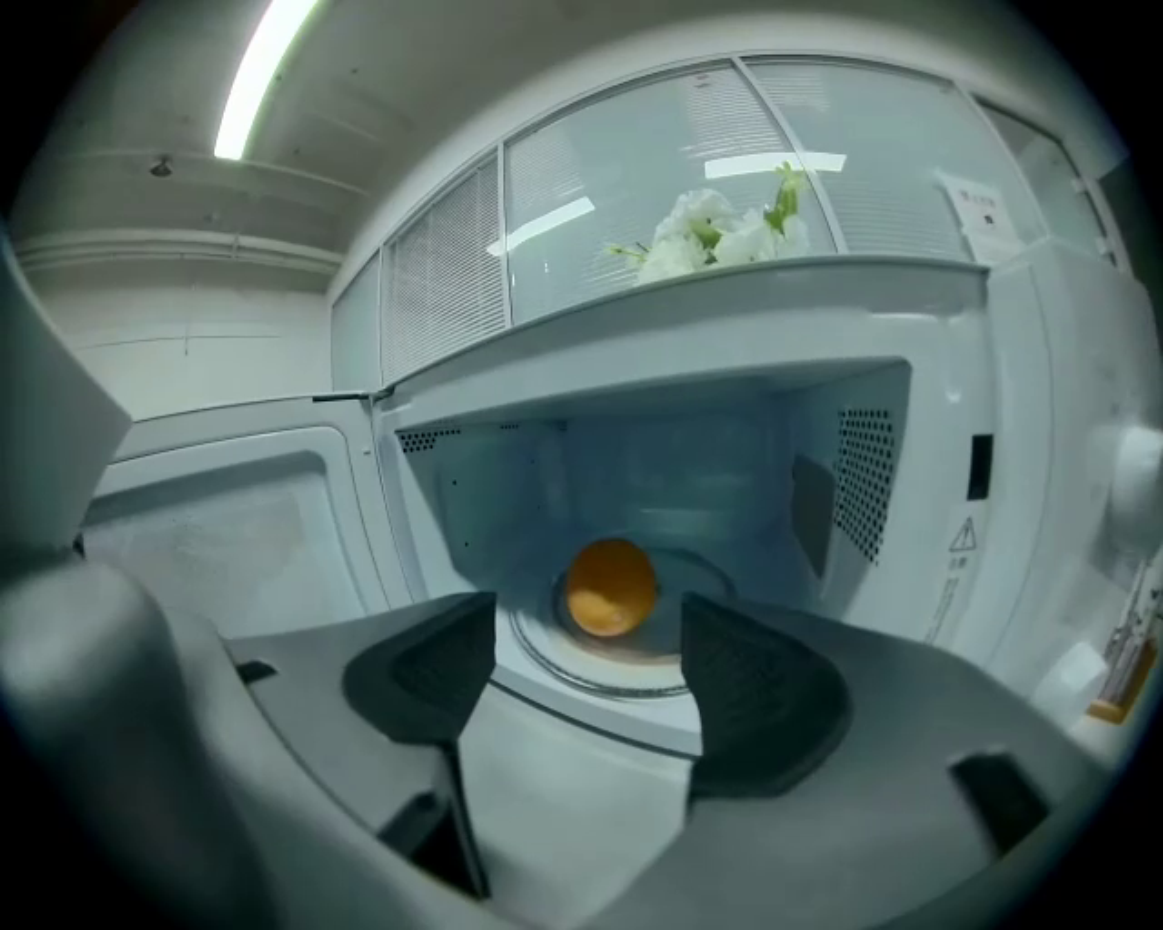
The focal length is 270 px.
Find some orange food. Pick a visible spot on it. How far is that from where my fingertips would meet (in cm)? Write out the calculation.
Where the fingertips would meet: pixel (564, 590), depth ≈ 10.7 cm
Orange food: pixel (611, 589), depth ≈ 16.9 cm
Forward = object depth − fingertip depth = 16.9 − 10.7 = 6.2 cm
Right of the fingertips ≈ 2.6 cm
Down from the fingertips ≈ 3.0 cm
Distance = √(forward² + right² + down²) = √(6.2² + 2.6² + 3.0²) = 7.4 cm
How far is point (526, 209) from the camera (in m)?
0.836
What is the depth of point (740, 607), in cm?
6.5
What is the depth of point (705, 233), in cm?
13.9
